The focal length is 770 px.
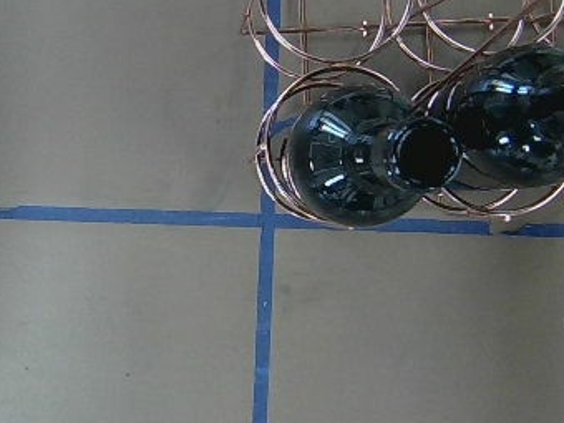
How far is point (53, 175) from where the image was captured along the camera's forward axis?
520 millimetres

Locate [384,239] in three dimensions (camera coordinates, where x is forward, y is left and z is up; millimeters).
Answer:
(546, -70, -19)

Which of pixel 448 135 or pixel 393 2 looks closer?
pixel 448 135

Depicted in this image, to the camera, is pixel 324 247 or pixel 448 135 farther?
pixel 324 247

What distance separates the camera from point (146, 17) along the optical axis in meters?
0.525

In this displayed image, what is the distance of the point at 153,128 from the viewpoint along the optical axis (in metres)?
0.527

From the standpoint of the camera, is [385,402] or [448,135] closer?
[448,135]

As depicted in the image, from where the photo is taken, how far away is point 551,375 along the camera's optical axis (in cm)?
56.1

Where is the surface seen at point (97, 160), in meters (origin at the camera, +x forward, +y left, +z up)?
(0.523, 0.129, 0.036)

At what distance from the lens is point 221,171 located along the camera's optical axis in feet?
1.748

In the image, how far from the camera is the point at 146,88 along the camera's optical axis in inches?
20.70

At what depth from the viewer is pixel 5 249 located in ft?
1.697

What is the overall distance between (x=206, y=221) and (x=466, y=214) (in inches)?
7.03

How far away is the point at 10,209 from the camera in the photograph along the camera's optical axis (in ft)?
1.696

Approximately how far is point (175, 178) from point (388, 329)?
182 millimetres

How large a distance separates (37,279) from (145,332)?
0.084 m

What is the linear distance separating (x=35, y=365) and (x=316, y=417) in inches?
7.78

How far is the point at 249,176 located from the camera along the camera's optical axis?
1.756 ft

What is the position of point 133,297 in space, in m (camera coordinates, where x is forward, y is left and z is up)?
(0.528, 0.103, -0.060)

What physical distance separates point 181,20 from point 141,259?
0.169 meters

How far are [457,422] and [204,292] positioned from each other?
0.644 feet
